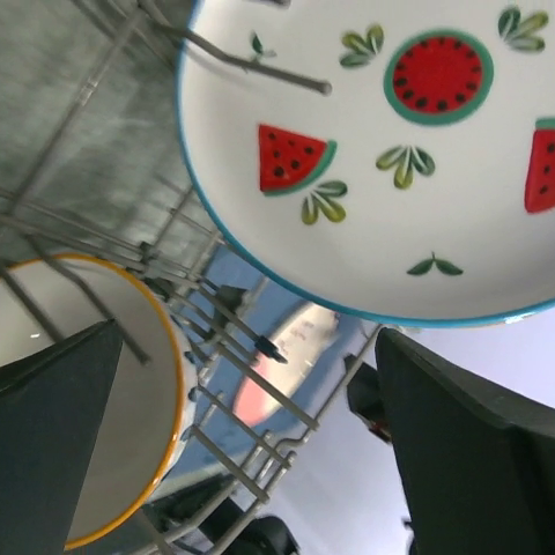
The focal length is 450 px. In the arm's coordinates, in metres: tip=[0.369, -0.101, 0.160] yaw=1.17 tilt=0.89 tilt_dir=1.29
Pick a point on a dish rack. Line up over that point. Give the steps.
Dish rack: pixel (14, 216)
Going straight down, the gripper lands at: (15, 177)
Error right in the picture: about -0.008 m
Error up in the picture: about -0.019 m
Picture right, in the arm's axes = (cos(yaw), sin(yaw)) = (cos(1.17), sin(1.17)) = (0.390, 0.921)
Picture up, in the arm's axes = (-sin(yaw), cos(yaw)) = (-0.921, 0.390)
Move = error right * picture right + error up * picture up = -0.008 * (0.390, 0.921) + (-0.019) * (-0.921, 0.390) = (0.014, -0.015) m
Target = tip + move = (0.369, -0.101) + (0.014, -0.015) = (0.383, -0.116) m
Distance to move = sqrt(0.014^2 + (-0.015)^2) = 0.021 m
Lined up before the move (within 0.02 m)? 0.021 >= 0.02, so no
